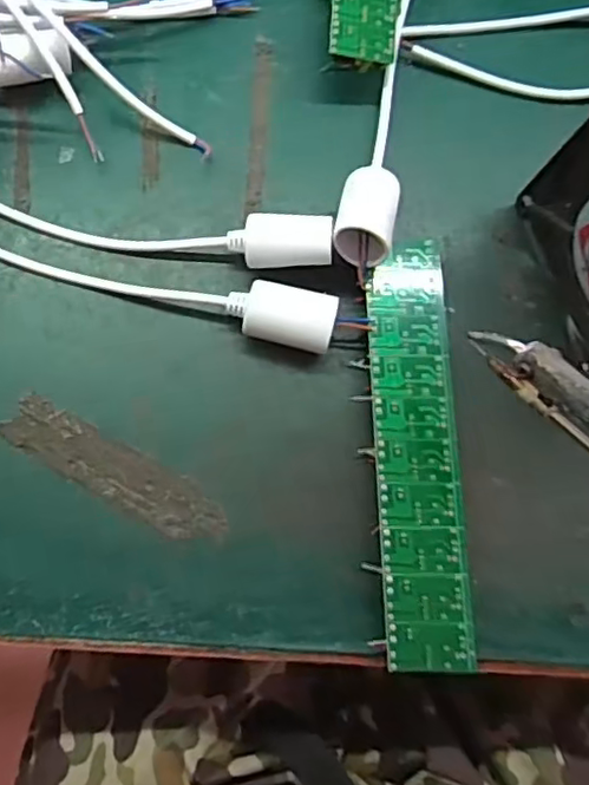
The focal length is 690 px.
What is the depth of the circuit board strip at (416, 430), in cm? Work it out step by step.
Edge pixels: (399, 249), (432, 671)
Real size ~ 20.6 cm
Size in the image = sqrt((432 - 399)**2 + (671 - 249)**2) = 423 px
Depth = focal length * real size / size in the image = 690 * 20.6 / 423 = 33.6 cm
